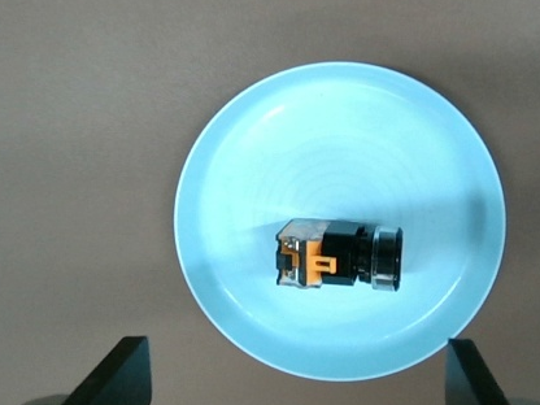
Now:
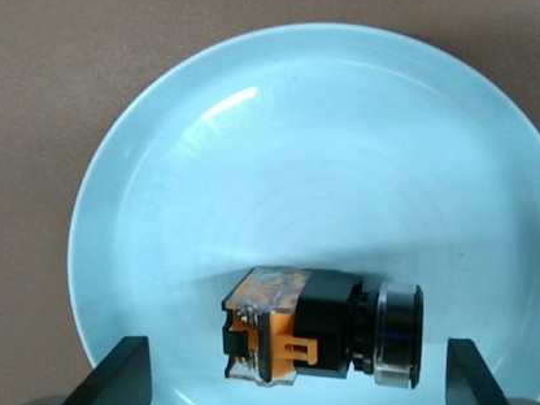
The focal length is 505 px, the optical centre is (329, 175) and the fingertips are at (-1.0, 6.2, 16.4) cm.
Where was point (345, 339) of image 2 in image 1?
[353, 258]
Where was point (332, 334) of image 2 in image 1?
[345, 254]
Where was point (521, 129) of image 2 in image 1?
[467, 131]
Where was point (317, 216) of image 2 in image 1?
[334, 184]
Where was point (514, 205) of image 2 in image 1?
[464, 179]
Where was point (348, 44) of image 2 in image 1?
[354, 74]
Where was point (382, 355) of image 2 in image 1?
[376, 269]
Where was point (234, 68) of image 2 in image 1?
[280, 90]
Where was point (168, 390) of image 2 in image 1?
[233, 304]
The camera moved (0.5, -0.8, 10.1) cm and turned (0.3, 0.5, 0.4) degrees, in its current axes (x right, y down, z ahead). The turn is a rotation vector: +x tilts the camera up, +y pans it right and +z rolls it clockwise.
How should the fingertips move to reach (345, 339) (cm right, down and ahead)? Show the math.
In image 1: (353, 258)
Lens distortion: small
Corrected for the turn = (353, 258) rotated by (-0.3, -0.5, -0.4) degrees = (349, 261)
Shift in y = 261 - 339 = -78 px
Pixels from centre = 261 - 175 = 86 px
Depth = (focal length × move down - pixels from centre × move ahead) / shift = (505 × (-0.8) - 86 × 10.1) / (-78) = (-404 - 868.6) / (-78) = -1272.6 / (-78) = 16.3 cm
Right of the camera = (x - centre x) × depth / focal length = (345 - 329) × 16.3 / 505 = 0.5 cm
Down from the camera = (y - centre y) × depth / focal length = (339 - 175) × 16.3 / 505 = 5.3 cm
Offset = (right, down, depth) - fingertips = (0.5, 5.3, 16.3) - (-1.0, 6.2, 16.4) = (1.5, -0.9, -0.1) cm
Between the fingers? yes
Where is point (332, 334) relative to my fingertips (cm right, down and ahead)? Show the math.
In image 1: (345, 254)
Lens distortion: small
Corrected for the turn = (345, 254) rotated by (-0.3, -0.5, -0.4) degrees = (341, 257)
Shift in y = 257 - 334 = -77 px
Pixels from centre = 257 - 175 = 82 px
Depth = (focal length × move down - pixels from centre × move ahead) / shift = (505 × (-0.8) - 82 × 10.1) / (-77) = (-404 - 828.2) / (-77) = -1232.2 / (-77) = 16.0 cm
Right of the camera = (x - centre x) × depth / focal length = (332 - 329) × 16.0 / 505 = 0.1 cm
Down from the camera = (y - centre y) × depth / focal length = (334 - 175) × 16.0 / 505 = 5.0 cm
Offset = (right, down, depth) - fingertips = (0.1, 5.0, 16.0) - (-1.0, 6.2, 16.4) = (1.1, -1.2, -0.4) cm
Between the fingers? maybe
